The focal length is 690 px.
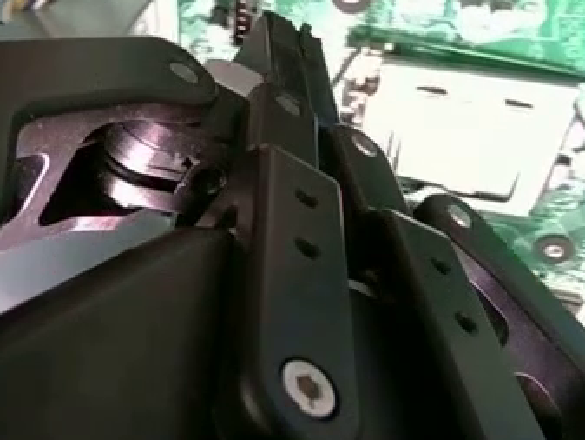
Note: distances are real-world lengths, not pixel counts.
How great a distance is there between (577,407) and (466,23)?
0.350 ft

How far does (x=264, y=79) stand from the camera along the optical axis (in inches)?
5.62

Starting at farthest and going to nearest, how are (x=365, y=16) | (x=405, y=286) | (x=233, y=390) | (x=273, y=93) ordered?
1. (x=365, y=16)
2. (x=273, y=93)
3. (x=405, y=286)
4. (x=233, y=390)

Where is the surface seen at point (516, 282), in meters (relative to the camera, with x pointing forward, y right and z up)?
(0.123, 0.038, -0.011)

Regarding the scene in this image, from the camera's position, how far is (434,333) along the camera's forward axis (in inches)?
3.56

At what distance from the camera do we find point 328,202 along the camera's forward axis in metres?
0.104

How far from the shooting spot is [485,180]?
0.208 metres

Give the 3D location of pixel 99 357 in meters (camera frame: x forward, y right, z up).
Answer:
(0.068, -0.019, -0.014)

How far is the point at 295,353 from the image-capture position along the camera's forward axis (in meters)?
0.074

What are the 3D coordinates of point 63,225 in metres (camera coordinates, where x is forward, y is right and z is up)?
(0.108, -0.037, -0.001)

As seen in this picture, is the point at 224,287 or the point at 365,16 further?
the point at 365,16

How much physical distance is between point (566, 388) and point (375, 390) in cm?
4.0

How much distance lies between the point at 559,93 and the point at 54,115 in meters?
0.140

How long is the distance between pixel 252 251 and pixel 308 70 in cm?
7.9

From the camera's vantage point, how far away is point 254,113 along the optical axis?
125 mm

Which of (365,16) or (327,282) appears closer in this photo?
(327,282)

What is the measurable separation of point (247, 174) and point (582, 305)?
0.564ft

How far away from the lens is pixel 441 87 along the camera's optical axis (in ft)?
0.627

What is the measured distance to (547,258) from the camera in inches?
9.04

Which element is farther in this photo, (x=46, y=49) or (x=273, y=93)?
(x=273, y=93)

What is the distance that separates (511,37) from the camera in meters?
0.184

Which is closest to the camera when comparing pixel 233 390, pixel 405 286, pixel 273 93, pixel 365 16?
pixel 233 390

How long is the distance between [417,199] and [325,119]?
0.265ft
